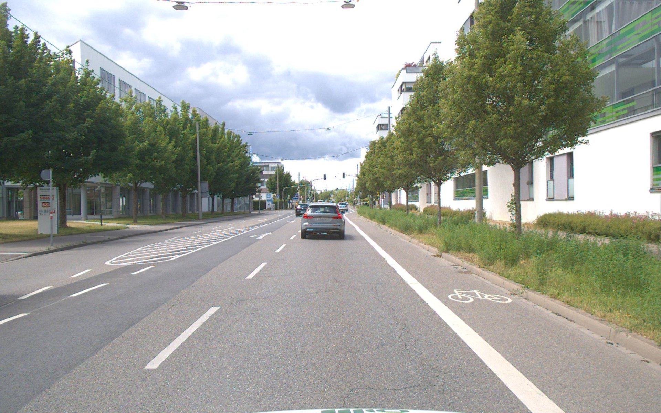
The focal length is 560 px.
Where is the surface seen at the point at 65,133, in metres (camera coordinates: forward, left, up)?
(27.07, 13.18, 3.24)

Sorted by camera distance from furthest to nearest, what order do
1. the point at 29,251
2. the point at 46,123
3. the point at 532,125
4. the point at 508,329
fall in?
the point at 46,123, the point at 29,251, the point at 532,125, the point at 508,329

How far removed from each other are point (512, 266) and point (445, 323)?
511 centimetres

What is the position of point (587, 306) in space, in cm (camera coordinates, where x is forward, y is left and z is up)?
(742, -337, -132)

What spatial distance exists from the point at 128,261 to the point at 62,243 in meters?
11.4

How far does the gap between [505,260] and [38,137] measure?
21.9 m

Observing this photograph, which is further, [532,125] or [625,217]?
[625,217]

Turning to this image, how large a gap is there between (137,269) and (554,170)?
79.5ft

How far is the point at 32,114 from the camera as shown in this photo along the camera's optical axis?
2524cm

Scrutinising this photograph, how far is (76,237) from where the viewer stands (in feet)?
90.9

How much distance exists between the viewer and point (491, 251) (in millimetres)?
12548

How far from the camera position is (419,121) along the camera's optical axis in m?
25.6

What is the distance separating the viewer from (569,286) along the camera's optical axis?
8807 mm

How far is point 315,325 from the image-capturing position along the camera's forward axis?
684 cm

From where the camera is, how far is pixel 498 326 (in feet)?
22.4

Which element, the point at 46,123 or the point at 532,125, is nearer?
the point at 532,125

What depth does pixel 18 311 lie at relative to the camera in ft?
26.9

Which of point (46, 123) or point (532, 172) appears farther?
point (532, 172)

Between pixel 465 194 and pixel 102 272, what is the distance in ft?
135

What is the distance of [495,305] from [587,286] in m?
1.70

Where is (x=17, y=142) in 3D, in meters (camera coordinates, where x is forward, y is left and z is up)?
(23.19, 13.30, 2.43)

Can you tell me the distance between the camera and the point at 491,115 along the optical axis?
45.3 ft

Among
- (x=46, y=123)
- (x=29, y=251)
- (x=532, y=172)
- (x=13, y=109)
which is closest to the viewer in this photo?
(x=29, y=251)
